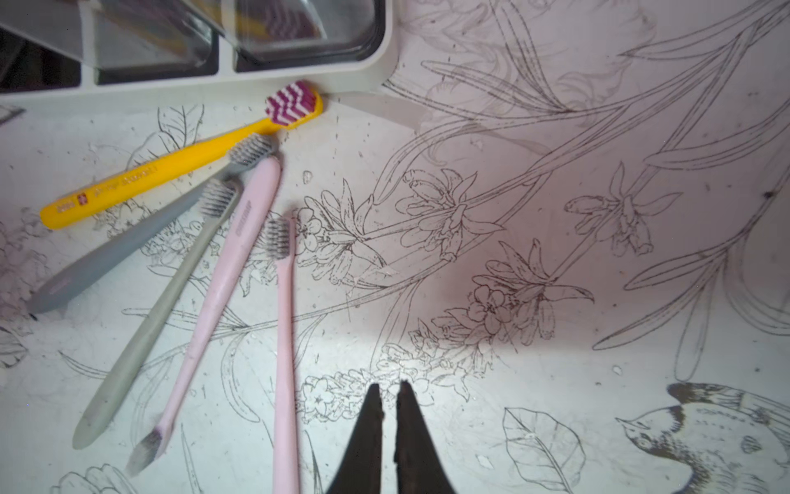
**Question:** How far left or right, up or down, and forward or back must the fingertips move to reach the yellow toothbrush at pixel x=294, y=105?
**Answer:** 4.5 cm left; 8.3 cm up; 8.0 cm forward

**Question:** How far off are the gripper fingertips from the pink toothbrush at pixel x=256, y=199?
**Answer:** around 11.4 cm

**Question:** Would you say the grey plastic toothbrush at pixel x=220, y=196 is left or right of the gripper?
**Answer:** left

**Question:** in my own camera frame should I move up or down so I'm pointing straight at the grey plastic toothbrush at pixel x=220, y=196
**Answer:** up

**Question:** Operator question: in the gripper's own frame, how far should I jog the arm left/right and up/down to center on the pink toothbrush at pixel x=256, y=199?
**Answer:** 7.1 cm left; 4.0 cm up

